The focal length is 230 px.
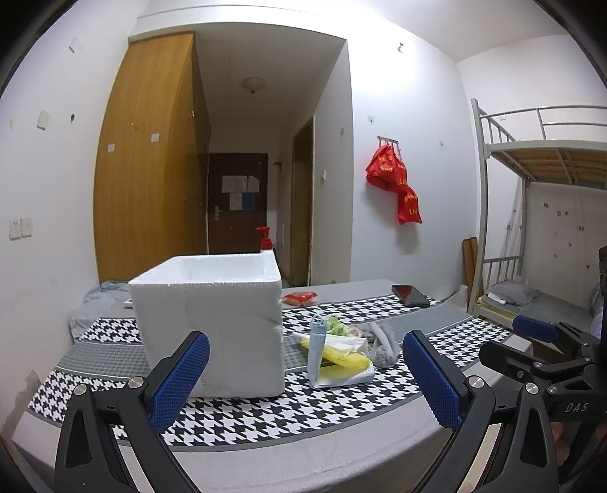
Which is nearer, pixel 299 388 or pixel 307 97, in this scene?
pixel 299 388

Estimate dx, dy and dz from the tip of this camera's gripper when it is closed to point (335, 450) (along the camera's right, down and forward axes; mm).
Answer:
(32, 160, 55)

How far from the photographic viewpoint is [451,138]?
1729mm

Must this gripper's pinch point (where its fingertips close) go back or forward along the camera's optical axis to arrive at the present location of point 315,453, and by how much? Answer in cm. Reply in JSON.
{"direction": "forward", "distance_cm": 5.2}

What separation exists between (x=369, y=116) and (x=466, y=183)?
1294mm

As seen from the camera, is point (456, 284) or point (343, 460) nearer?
point (343, 460)

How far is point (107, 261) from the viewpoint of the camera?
1198mm

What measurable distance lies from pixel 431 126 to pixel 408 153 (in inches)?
19.06

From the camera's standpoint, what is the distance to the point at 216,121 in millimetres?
3197

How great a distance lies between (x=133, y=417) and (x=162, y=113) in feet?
5.779

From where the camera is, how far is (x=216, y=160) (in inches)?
139.00

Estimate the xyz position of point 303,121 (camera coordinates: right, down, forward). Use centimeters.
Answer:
(-2.3, -172.9, 246.2)

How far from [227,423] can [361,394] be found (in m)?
0.177

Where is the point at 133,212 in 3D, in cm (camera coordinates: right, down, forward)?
(-112.5, -34.0, 120.5)

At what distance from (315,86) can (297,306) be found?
248.4cm

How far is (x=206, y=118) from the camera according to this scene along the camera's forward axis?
2.699 meters

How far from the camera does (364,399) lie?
0.264 meters

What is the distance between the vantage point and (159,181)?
122.6 cm

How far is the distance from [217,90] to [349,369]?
3.181 meters

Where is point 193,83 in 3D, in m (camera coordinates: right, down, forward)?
(-1.035, -1.673, 1.489)

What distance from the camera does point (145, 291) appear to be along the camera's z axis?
22.3 cm

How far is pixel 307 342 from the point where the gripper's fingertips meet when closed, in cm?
25.4

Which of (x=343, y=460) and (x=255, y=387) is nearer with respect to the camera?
(x=343, y=460)

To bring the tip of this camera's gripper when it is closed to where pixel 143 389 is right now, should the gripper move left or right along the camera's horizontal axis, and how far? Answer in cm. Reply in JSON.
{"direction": "left", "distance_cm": 5.8}

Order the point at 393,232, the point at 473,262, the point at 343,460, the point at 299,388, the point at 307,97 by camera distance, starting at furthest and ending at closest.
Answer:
the point at 307,97
the point at 473,262
the point at 393,232
the point at 299,388
the point at 343,460

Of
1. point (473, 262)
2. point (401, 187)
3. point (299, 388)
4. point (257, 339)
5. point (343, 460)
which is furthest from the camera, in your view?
point (473, 262)

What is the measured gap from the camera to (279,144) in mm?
3682
